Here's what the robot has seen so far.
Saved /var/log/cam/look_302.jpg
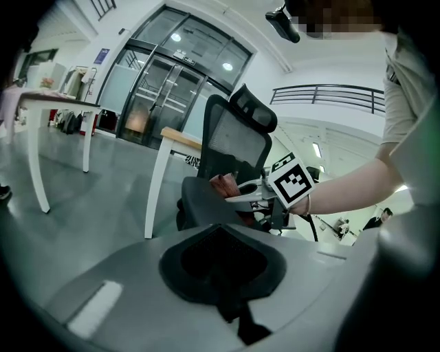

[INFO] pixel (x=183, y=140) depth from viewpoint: 43.6 cm.
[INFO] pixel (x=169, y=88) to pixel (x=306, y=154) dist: 668.2 cm.
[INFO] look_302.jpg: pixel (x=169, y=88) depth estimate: 208.0 cm.
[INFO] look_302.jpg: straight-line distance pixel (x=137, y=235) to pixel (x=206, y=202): 82.2 cm.
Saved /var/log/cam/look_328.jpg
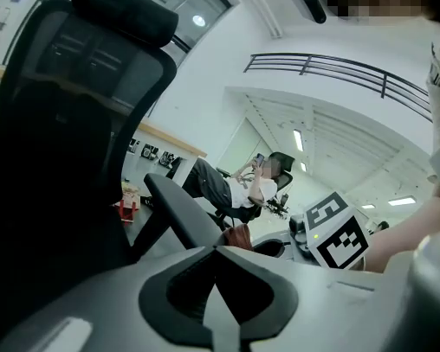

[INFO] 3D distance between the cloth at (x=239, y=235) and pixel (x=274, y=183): 113.6 cm.
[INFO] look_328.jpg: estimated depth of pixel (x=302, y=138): 325.2 cm.
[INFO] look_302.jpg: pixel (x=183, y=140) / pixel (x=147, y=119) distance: 274.4 cm.
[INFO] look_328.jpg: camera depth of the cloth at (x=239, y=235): 19.8 cm.
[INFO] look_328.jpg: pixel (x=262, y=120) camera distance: 441.9 cm.
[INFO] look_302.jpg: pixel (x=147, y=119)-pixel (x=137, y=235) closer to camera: Pixel (x=137, y=235).
